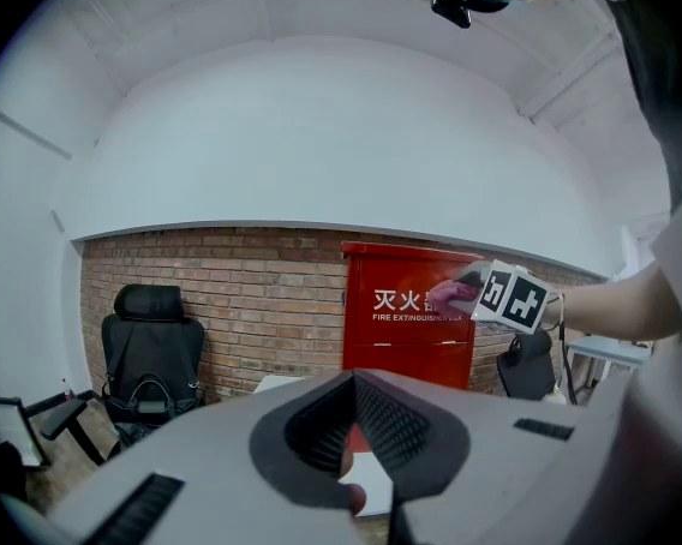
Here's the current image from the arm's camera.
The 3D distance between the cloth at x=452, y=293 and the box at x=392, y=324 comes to 14.2 cm.
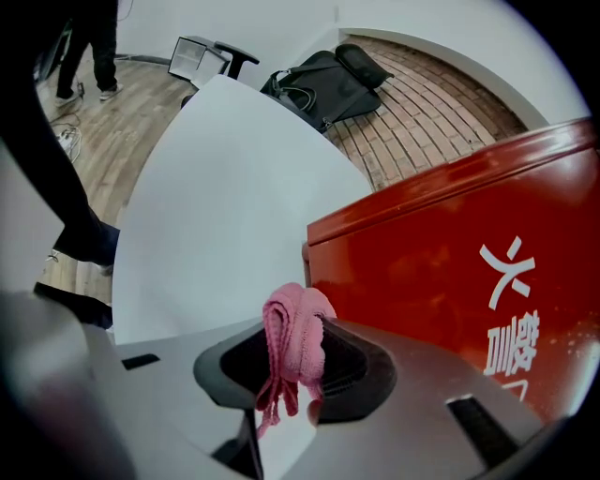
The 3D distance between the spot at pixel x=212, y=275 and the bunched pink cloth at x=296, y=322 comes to 7.1 cm.
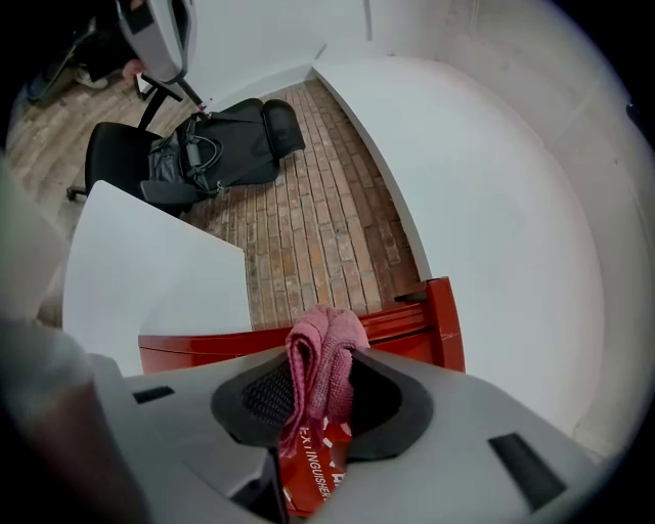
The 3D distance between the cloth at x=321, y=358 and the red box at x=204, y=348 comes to 16.8 cm.
